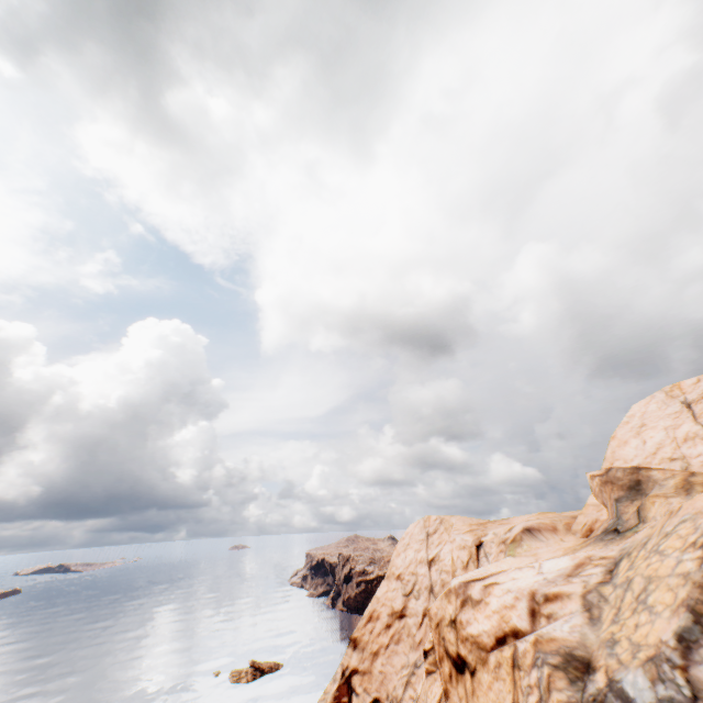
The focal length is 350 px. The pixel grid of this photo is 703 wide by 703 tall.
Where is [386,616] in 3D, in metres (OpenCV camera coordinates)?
(5.23, 40.07, 53.09)

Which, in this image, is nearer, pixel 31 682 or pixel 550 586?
pixel 550 586

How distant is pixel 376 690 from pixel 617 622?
1977 inches

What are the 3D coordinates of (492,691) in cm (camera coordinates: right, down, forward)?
(681, 1640, 1695)

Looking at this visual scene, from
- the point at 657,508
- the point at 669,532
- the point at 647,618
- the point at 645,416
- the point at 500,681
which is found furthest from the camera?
the point at 645,416

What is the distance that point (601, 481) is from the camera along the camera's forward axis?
112 feet

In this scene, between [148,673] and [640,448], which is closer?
[640,448]

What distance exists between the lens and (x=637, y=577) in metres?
14.1

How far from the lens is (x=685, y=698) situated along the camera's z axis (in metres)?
10.1

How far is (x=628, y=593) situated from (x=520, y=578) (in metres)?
5.98

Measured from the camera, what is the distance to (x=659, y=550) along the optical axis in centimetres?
1403

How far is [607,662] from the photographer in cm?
1278

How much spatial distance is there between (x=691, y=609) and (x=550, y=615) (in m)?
6.87

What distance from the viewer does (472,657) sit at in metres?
18.8

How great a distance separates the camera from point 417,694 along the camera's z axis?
30375mm

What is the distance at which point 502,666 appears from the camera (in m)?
16.7

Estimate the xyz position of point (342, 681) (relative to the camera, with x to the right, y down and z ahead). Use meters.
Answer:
(-1.36, 48.01, 51.12)

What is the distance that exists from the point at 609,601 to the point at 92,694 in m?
94.2

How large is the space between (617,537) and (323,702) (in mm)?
46290

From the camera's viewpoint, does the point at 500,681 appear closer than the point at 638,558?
No

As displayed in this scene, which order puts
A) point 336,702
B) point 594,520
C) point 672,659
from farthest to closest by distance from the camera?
1. point 336,702
2. point 594,520
3. point 672,659

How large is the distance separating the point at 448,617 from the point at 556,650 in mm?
8183

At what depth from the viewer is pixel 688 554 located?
12.6 meters
